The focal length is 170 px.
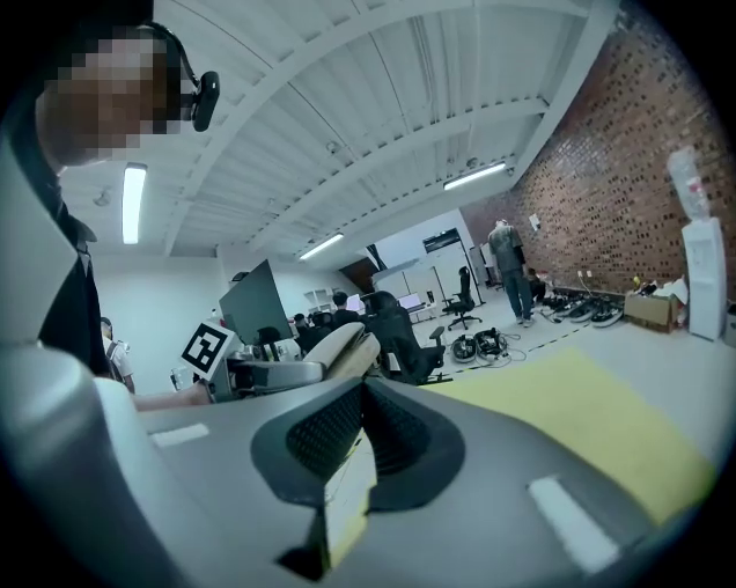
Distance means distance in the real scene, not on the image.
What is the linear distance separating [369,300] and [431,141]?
84.21 inches

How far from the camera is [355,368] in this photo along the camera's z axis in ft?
0.637

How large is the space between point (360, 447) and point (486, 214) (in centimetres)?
670.6

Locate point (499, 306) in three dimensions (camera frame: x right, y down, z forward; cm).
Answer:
(296.4, 28.5, 338.5)

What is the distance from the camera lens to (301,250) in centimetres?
414.4

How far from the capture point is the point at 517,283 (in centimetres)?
201.9

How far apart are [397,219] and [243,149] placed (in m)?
3.248

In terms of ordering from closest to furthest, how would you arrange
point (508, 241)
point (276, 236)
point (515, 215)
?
point (508, 241), point (276, 236), point (515, 215)

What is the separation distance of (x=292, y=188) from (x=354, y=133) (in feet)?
3.694

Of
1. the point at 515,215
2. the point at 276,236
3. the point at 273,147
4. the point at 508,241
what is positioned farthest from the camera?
the point at 515,215

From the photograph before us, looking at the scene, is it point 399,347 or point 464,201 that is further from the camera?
point 464,201

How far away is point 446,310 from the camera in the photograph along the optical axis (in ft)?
10.427

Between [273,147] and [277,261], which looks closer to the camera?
[273,147]

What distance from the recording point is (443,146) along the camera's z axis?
201.5 centimetres

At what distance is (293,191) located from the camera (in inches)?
86.25

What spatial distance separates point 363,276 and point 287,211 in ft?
8.737

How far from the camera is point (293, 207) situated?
2460 mm

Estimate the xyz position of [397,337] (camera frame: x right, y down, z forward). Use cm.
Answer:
(23.3, 34.3, 134.1)

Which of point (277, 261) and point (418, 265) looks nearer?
point (277, 261)

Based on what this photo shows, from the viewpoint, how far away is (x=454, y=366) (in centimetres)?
189.7

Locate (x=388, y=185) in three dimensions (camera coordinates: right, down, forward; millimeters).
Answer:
(364, -1941, 2803)

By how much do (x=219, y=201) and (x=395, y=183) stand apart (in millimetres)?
2793

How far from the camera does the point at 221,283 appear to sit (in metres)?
2.546
